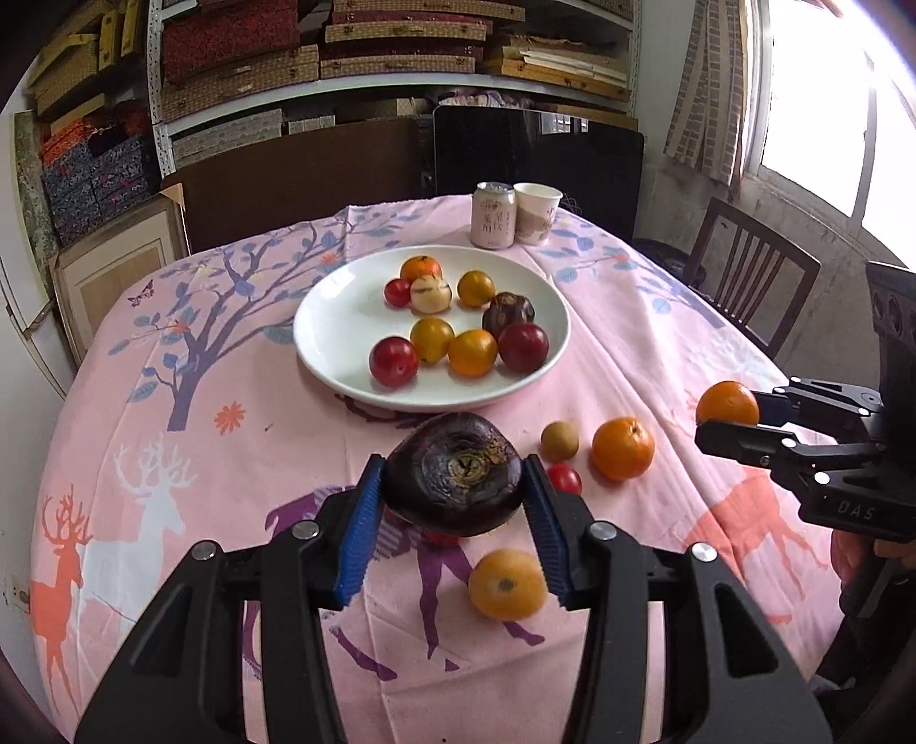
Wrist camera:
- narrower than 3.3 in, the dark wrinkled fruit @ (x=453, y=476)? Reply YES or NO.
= YES
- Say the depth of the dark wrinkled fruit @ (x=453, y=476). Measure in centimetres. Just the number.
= 10.6
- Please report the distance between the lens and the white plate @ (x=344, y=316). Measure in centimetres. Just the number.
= 34.4
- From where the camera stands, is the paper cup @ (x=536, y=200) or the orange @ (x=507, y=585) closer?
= orange
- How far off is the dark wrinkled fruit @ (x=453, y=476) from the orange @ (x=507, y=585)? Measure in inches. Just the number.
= 3.8
